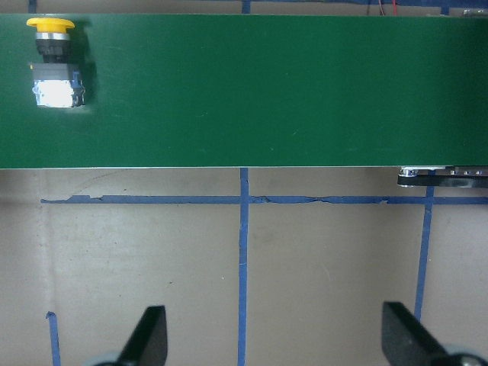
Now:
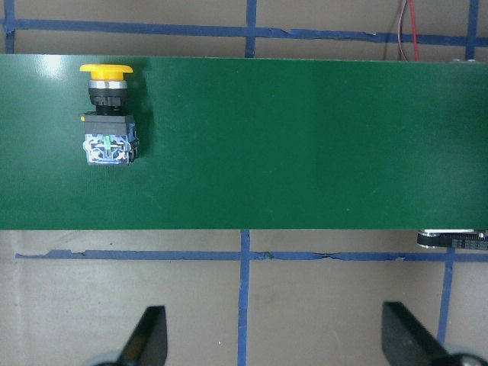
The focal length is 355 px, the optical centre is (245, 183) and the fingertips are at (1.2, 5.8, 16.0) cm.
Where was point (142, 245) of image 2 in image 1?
[152, 191]
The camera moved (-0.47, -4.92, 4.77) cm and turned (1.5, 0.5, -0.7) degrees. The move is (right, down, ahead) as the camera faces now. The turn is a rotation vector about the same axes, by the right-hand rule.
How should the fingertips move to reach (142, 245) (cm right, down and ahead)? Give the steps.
In image 1: (152, 191)
Lens distortion: small
Without the rotation = (152, 191) rotated by (-1.5, -0.5, 0.7) degrees = (148, 199)
Disparity in y = 199 − 245 = -46 px
Pixels from centre = 199 − 183 = 16 px
Depth = (focal length × move down − pixels from centre × move ahead) ÷ disparity = (355 × (-4.92) − 16 × 4.77) ÷ (-46) = (-1746.6 − 76.32) ÷ (-46) = -1822.92 ÷ (-46) = 39.6 cm
Right of the camera ≈ -11.5 cm
Down from the camera ≈ 7.1 cm
Offset = (right, down, depth) − fingertips = (-11.5, 7.1, 39.6) − (1.2, 5.8, 16.0) = (-12.7, 1.3, 23.6) cm
If I closed now, would that point be between the fingertips? no
